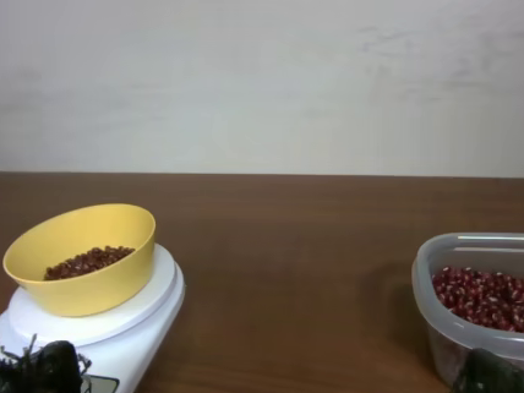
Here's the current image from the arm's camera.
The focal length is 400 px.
side-to-side offset of the yellow bowl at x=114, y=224 from fingertips
Use a full sentence.
=> The lateral offset of the yellow bowl from the gripper fingertips is 15.6 centimeters to the left.
Looking at the image, how far left or right of the fingertips is the white scale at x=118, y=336? Use a full sentence.
=> For the fingers to line up with the white scale, the hand should shift 12.4 centimeters to the left.
Along the approach vector, what's the offset from the TCP to the yellow bowl? Use a full sentence.
=> The approach-axis offset between the TCP and the yellow bowl is 27.5 centimeters.
Depth of the white scale from the viewer? Use a full sentence.
=> The depth at the white scale is 31.5 centimeters.
